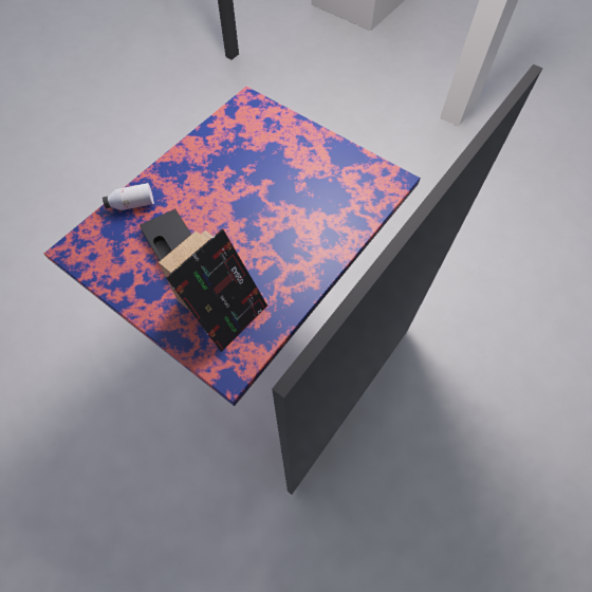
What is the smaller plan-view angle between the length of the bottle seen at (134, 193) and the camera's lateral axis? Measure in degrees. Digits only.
15
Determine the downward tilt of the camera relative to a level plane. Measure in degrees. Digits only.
62
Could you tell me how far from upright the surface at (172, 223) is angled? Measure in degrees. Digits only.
90
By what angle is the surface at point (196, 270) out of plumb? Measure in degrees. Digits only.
28
